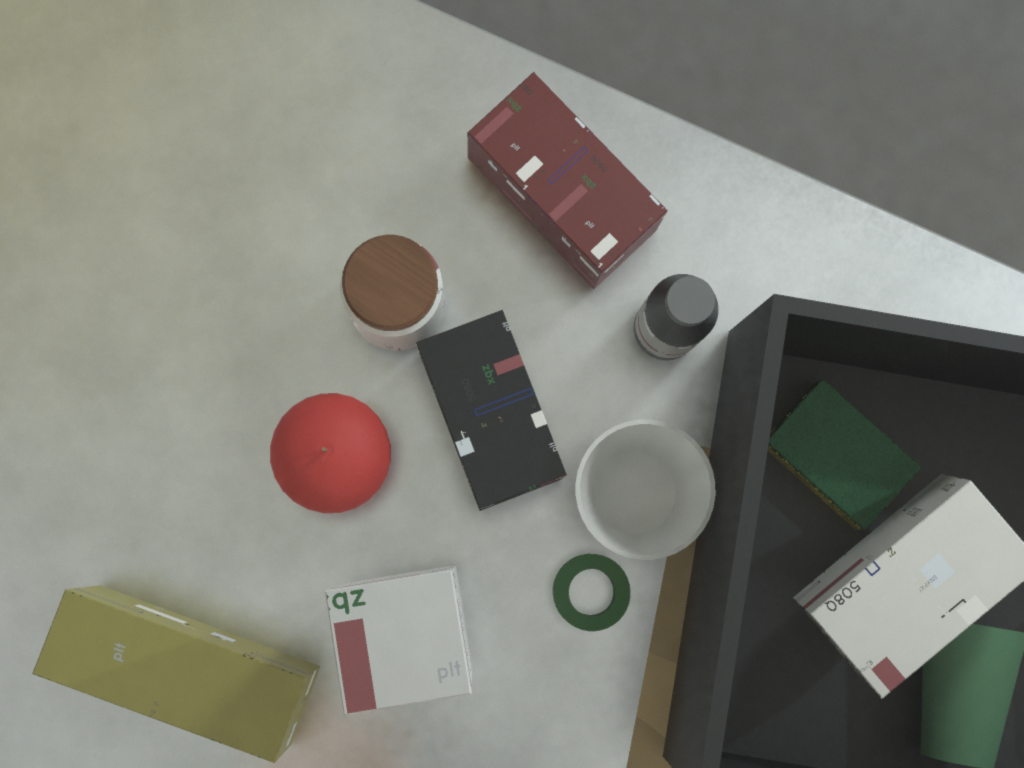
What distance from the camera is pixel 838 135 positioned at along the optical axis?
1692mm

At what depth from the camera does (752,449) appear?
3.046 ft

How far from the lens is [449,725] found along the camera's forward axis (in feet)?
3.53

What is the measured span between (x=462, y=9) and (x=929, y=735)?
3.612ft

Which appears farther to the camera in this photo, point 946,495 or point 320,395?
point 320,395

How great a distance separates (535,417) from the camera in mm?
1022

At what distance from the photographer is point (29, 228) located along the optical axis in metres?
1.10

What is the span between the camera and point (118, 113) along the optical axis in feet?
3.65

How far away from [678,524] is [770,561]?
0.264ft

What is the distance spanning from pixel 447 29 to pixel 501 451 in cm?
32.0

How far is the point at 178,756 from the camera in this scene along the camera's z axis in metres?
1.07

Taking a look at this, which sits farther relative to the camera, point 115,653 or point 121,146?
point 121,146

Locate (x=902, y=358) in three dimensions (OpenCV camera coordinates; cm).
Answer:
(25.8, -1.7, 103.3)

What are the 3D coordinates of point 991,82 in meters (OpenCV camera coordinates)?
(0.427, -0.269, 1.392)

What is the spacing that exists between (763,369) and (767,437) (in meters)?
0.04

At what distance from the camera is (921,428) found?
1.10m

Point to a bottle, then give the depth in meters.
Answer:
[676, 317], 0.977 meters

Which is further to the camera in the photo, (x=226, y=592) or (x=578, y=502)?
(x=226, y=592)
